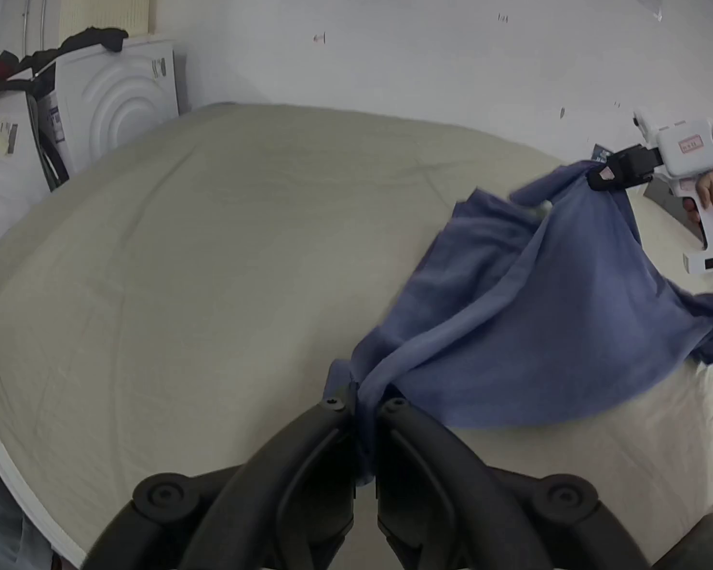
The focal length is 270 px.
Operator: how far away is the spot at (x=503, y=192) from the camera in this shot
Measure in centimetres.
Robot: 41.2 centimetres
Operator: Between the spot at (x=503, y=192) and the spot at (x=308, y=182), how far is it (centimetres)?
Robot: 32.8 centimetres
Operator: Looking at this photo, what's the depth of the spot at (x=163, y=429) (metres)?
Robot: 0.138 metres
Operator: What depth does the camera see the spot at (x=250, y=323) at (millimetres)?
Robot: 204 millimetres
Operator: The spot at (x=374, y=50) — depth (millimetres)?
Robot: 723 millimetres
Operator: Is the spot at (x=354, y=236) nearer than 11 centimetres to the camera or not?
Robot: no
